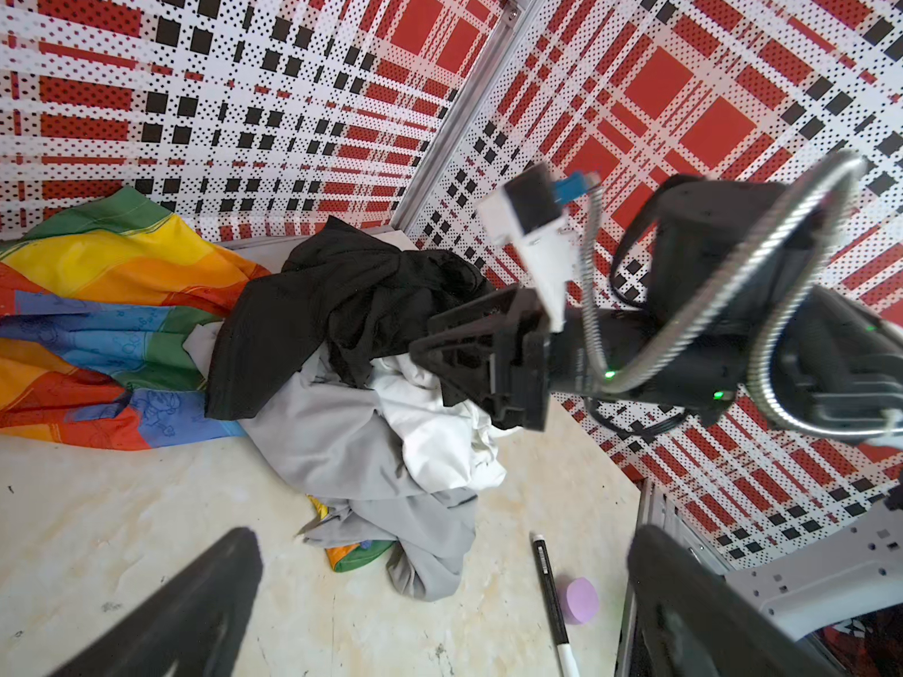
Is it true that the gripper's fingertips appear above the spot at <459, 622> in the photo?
Yes.
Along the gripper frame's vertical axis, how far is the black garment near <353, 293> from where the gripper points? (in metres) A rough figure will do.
It's 0.07 m down.
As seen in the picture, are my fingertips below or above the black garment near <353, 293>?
The fingertips appear below the black garment near <353, 293> in the picture.
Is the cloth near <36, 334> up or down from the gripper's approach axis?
Go down.
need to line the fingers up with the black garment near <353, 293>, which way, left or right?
Should be left.
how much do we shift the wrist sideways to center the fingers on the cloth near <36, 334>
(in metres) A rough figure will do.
That's 0.36 m left.
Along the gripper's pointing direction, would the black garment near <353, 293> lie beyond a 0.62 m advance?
No
